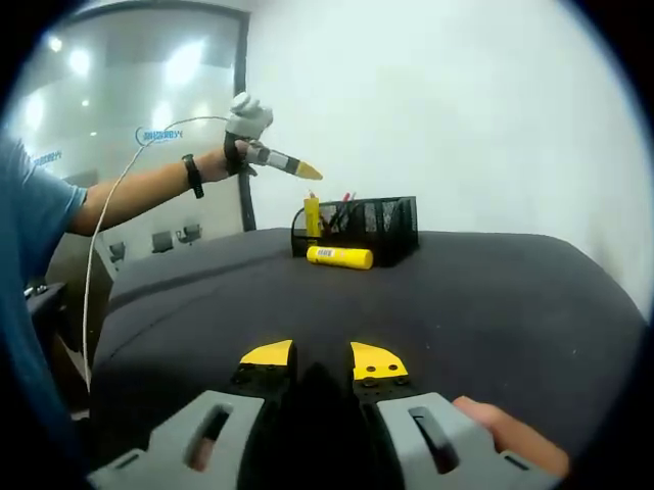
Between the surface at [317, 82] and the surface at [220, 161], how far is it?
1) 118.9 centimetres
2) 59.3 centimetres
2)
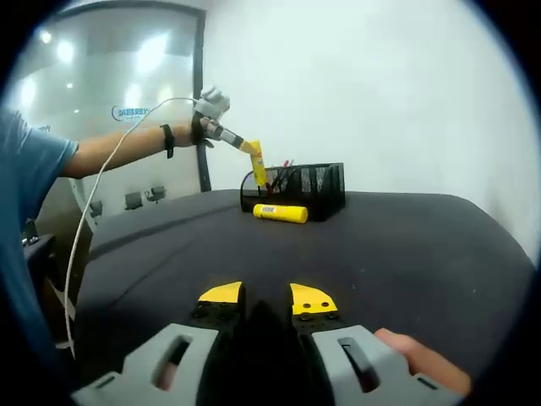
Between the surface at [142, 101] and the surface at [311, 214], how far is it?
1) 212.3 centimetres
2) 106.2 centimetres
2)
